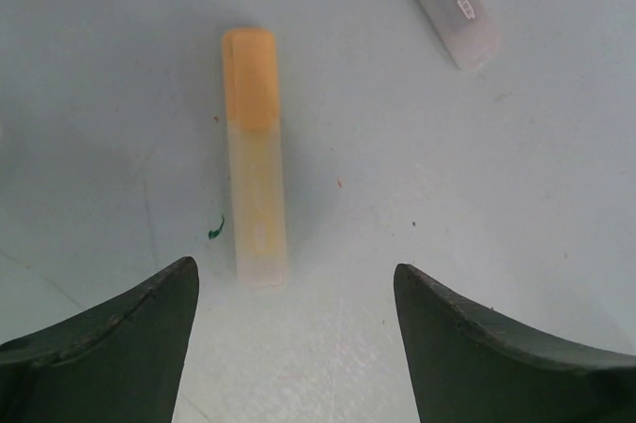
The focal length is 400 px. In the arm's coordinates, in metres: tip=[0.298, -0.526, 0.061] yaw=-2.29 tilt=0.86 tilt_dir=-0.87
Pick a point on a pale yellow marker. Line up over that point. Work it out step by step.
Pale yellow marker: at (247, 44)
Where the gripper would land: (281, 260)
Offset right in the picture: about -0.014 m
Offset up in the picture: about 0.092 m
Picture right, in the arm's axes = (cos(yaw), sin(yaw)) = (cos(-2.29), sin(-2.29)) = (-0.659, -0.752)
Picture up, in the arm's axes = (-sin(yaw), cos(yaw)) = (0.752, -0.659)
Move = offset right * picture right + offset up * picture up = -0.014 * (-0.659, -0.752) + 0.092 * (0.752, -0.659) = (0.078, -0.050) m
Goal = tip + move = (0.298, -0.526) + (0.078, -0.050) = (0.376, -0.576) m
Length of the move = sqrt(0.078^2 + (-0.050)^2) = 0.093 m
Lined up already (within 0.02 m)? 0.093 >= 0.02, so no
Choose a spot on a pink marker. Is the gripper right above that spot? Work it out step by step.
Pink marker: at (466, 28)
Where the gripper would land: (281, 260)
Offset right in the picture: about 0.089 m
Offset up in the picture: about 0.109 m
Picture right, in the arm's axes = (cos(yaw), sin(yaw)) = (cos(-2.29), sin(-2.29)) = (-0.659, -0.752)
Picture up, in the arm's axes = (-sin(yaw), cos(yaw)) = (0.752, -0.659)
Move = offset right * picture right + offset up * picture up = 0.089 * (-0.659, -0.752) + 0.109 * (0.752, -0.659) = (0.023, -0.139) m
Goal = tip + move = (0.298, -0.526) + (0.023, -0.139) = (0.321, -0.665) m
Length of the move = sqrt(0.023^2 + (-0.139)^2) = 0.141 m
Lined up (within 0.02 m)? 0.141 >= 0.02, so no
